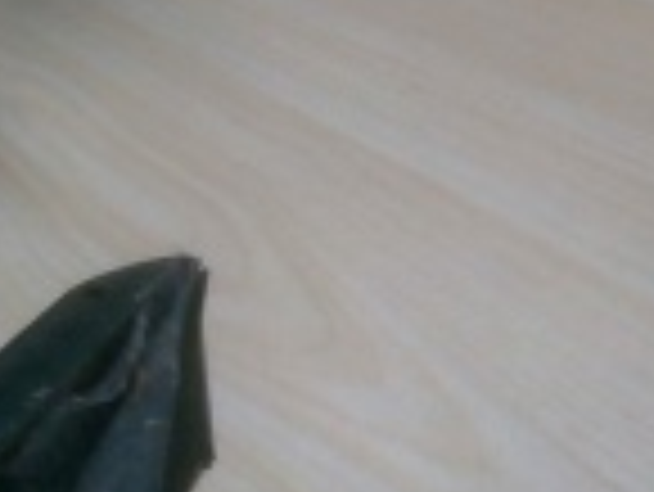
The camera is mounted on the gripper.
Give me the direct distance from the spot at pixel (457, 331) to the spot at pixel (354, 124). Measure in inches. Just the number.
3.0
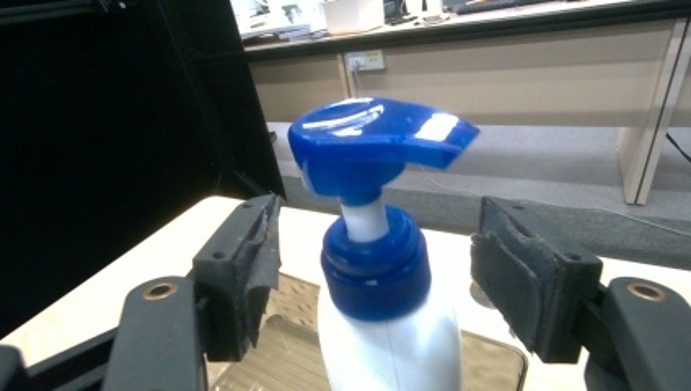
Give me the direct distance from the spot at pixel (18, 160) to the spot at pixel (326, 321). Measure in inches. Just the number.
51.0
